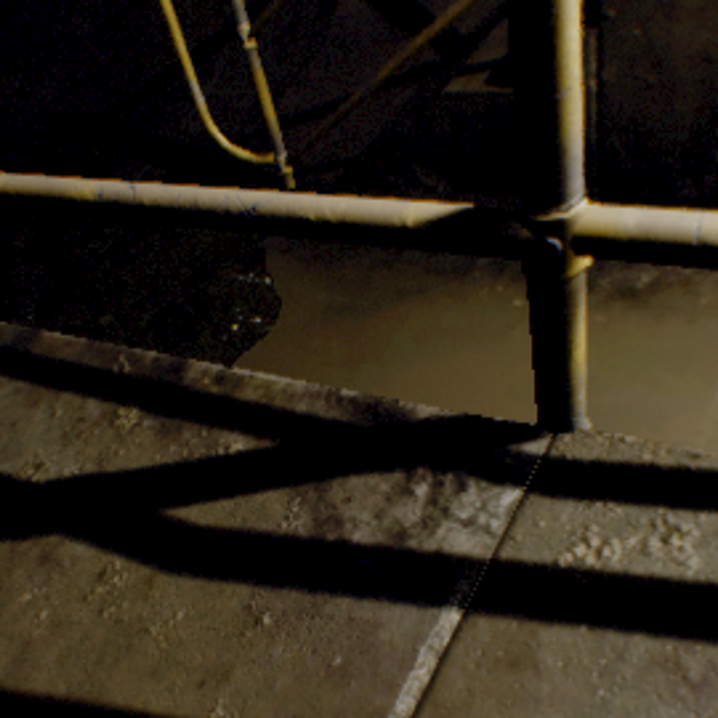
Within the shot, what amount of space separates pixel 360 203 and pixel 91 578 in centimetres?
53

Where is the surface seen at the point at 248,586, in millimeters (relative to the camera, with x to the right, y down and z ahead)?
(-126, 260, 921)

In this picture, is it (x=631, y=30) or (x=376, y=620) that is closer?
(x=376, y=620)

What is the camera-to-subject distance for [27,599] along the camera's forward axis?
3.19 ft

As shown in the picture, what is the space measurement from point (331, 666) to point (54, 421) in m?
0.62

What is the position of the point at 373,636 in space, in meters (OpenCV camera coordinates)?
(0.01, 0.29, 0.84)

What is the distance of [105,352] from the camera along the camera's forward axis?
4.37ft

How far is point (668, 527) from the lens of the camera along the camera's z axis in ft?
2.86

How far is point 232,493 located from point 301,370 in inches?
69.1

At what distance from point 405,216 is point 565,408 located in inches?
11.1

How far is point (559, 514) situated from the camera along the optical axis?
913 mm

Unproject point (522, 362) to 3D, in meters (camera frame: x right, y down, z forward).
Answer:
(0.48, 0.04, 2.60)

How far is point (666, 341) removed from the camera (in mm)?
2538

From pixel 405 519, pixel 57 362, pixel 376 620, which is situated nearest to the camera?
pixel 376 620

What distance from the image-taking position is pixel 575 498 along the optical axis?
93 centimetres

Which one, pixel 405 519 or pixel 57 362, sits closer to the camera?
pixel 405 519

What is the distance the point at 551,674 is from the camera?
0.77 metres

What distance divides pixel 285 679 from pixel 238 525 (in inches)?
8.9

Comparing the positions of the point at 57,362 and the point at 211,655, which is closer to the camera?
the point at 211,655

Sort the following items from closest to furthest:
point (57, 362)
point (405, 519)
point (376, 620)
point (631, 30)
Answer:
point (376, 620) < point (405, 519) < point (57, 362) < point (631, 30)

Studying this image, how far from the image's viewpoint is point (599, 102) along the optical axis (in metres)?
2.70

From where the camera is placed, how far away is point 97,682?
0.86m

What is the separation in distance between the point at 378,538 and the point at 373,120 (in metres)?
2.87
